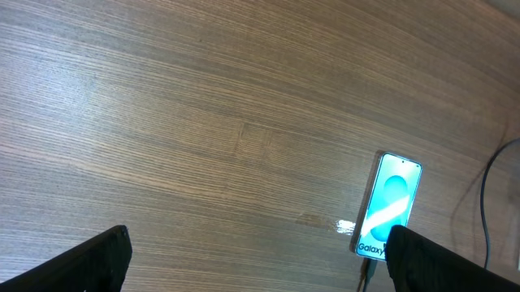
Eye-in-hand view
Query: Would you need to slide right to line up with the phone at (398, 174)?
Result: yes
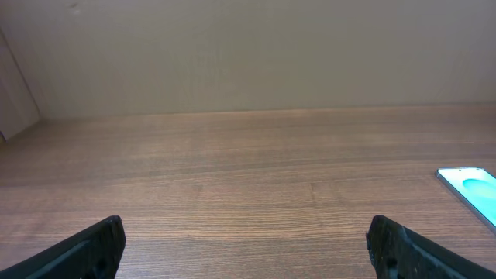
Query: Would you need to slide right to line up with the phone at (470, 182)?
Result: yes
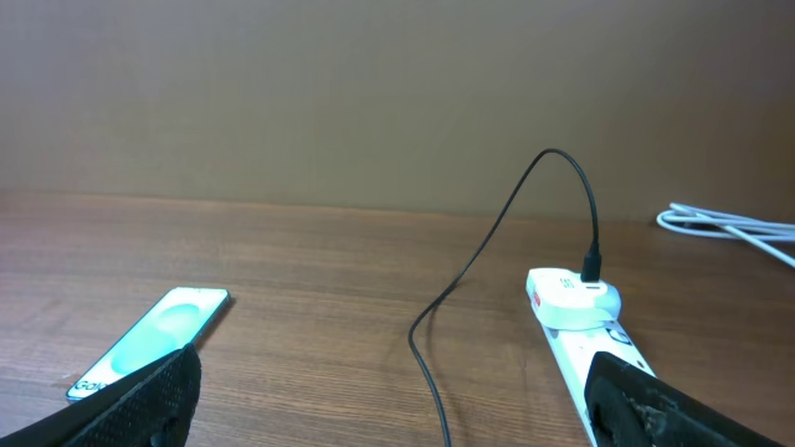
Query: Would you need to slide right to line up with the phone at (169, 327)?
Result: no
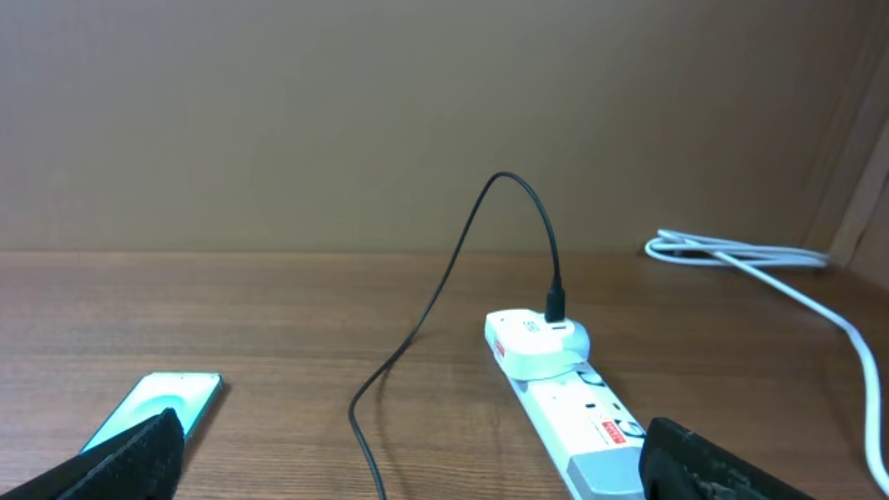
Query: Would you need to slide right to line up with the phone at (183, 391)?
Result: no
